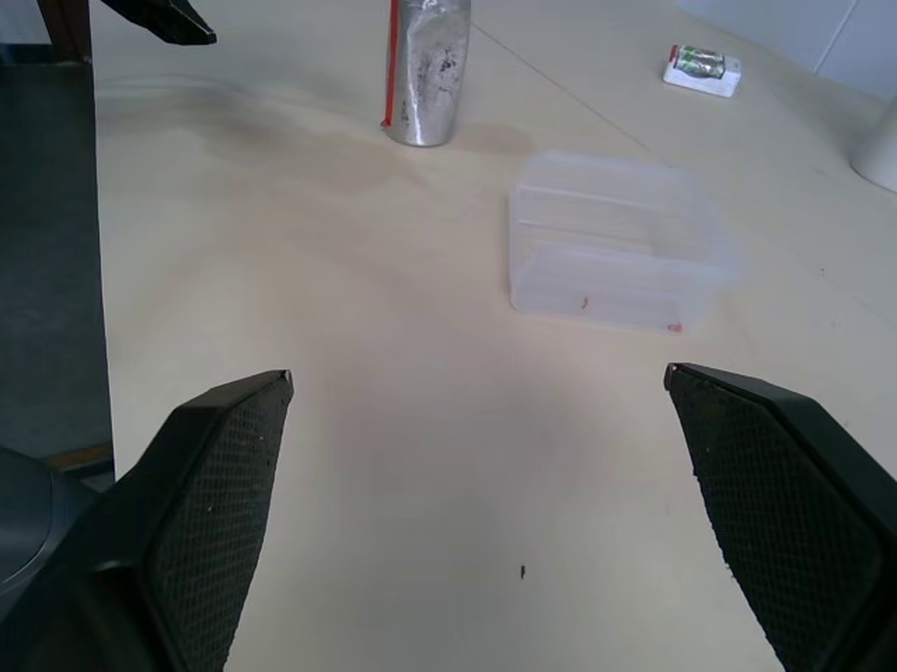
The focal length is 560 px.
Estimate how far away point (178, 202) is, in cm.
32.7
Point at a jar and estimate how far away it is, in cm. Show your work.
Pixel: (423, 63)
Opposite edges: (386, 70), (463, 75)
Span in the image = sqrt((463 - 386)^2 + (75 - 70)^2) = 77 px
True span ≈ 5.1 cm
Distance = focal length * true span / span in the image = 560 * 5.1 / 77 = 37.1 cm
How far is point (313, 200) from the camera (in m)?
0.339
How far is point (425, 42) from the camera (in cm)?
33.9
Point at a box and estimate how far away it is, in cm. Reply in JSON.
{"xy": [617, 238], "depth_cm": 34.1}
